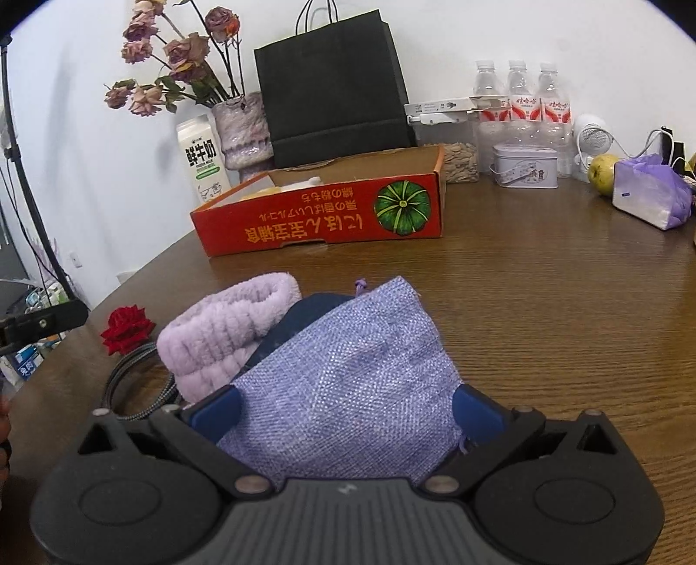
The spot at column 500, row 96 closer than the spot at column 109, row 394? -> Nope
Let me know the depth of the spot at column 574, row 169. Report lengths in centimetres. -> I'd estimate 44.8 centimetres.
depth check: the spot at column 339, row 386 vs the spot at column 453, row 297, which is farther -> The spot at column 453, row 297, I'd say.
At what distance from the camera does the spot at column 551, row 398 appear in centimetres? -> I'd say 14.2 centimetres.
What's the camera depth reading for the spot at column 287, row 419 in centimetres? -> I'd estimate 11.9 centimetres.
